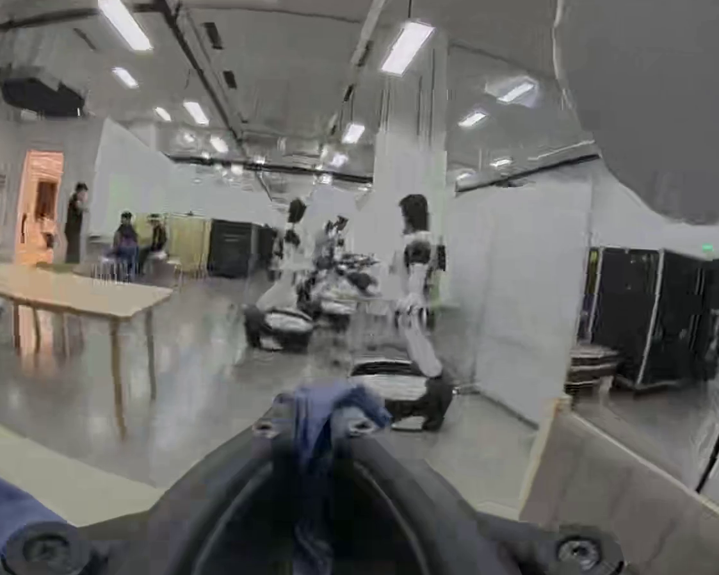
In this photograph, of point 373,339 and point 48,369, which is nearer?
point 48,369

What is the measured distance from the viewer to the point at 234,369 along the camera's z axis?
118.08 inches

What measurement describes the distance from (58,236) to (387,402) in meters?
6.801

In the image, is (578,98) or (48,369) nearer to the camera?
(578,98)

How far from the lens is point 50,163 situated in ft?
16.376

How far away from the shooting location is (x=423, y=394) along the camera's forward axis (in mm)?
2263

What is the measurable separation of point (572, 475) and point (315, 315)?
3914mm

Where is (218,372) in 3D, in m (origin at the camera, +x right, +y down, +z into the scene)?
(-1.171, 0.740, 2.856)

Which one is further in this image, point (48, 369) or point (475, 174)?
point (475, 174)

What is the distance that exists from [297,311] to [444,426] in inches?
81.71

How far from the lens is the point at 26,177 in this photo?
4956 millimetres

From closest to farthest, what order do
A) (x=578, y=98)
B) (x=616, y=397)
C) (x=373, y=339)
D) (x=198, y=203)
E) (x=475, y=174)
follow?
(x=578, y=98) < (x=616, y=397) < (x=373, y=339) < (x=198, y=203) < (x=475, y=174)

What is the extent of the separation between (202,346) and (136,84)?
689.3cm

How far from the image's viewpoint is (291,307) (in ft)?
13.115

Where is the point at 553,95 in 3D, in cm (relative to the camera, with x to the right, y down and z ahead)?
(433.1, -398.0, 644.8)

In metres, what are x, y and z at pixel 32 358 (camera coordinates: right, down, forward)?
(-2.586, 0.659, 2.089)

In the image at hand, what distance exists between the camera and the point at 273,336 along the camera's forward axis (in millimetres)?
3529

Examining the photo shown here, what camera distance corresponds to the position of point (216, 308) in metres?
5.113

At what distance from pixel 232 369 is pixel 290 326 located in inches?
30.30

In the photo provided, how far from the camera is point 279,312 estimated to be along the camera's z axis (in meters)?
3.677

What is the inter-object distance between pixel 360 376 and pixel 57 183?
6799 mm

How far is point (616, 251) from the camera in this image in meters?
3.411

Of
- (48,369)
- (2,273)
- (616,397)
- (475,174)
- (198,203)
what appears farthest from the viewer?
(475,174)
